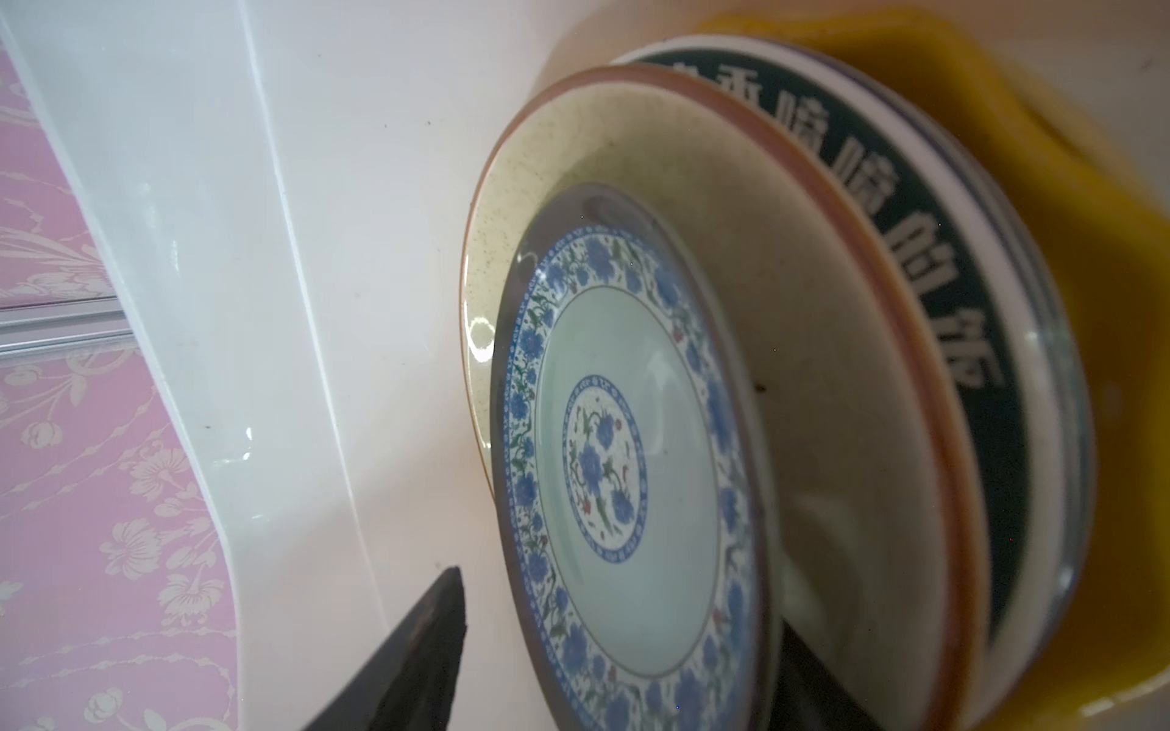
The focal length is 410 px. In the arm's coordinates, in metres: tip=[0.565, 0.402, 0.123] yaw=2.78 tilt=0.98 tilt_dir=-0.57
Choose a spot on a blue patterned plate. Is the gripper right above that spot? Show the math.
Blue patterned plate: pixel (627, 458)
Going straight down, the gripper lands at: (646, 554)
Offset right in the image ≈ -0.012 m
Offset up in the image ≈ 0.019 m
Image right, in the arm's axes = (cos(yaw), sin(yaw)) = (cos(2.78), sin(2.78)) = (-0.935, 0.354)
Image up, in the arm's axes = (-sin(yaw), cos(yaw)) = (-0.354, -0.935)
Move = offset right · image right + offset up · image up = -0.012 · (-0.935, 0.354) + 0.019 · (-0.354, -0.935) = (0.004, -0.022) m
Target = tip + move = (0.565, 0.402) + (0.004, -0.022) = (0.569, 0.380) m
Distance to move = √(0.004² + (-0.022)²) = 0.022 m
Lined up (within 0.02 m)? 0.022 ≥ 0.02, so no
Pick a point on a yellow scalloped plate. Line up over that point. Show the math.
Yellow scalloped plate: pixel (1074, 189)
Going straight down, the gripper lands at: (646, 554)
Offset right in the image ≈ 0.050 m
Offset up in the image ≈ 0.080 m
Image right, in the arm's axes = (cos(yaw), sin(yaw)) = (cos(2.78), sin(2.78)) = (-0.935, 0.354)
Image up, in the arm's axes = (-sin(yaw), cos(yaw)) = (-0.354, -0.935)
Move = offset right · image right + offset up · image up = 0.050 · (-0.935, 0.354) + 0.080 · (-0.354, -0.935) = (-0.075, -0.057) m
Target = tip + move = (0.565, 0.402) + (-0.075, -0.057) = (0.490, 0.345) m
Distance to move = √((-0.075)² + (-0.057)²) = 0.094 m
Lined up before the move (within 0.02 m)? 0.094 ≥ 0.02, so no
